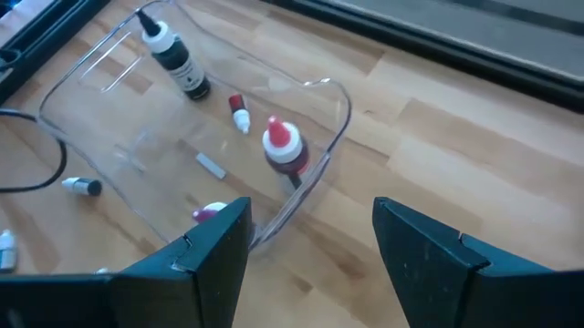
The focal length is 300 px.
fingertip move to the taller dark bottle at column 171, row 55 = 5 in left, 2 in up and 9 in forward
the tray at column 119, row 110 lateral offset from jaws = 9 in left
tool tip to the red-capped bottle at column 283, row 140 = 4 in
the tray at column 119, row 110 offset from fingertips along pointing direction = 12 in
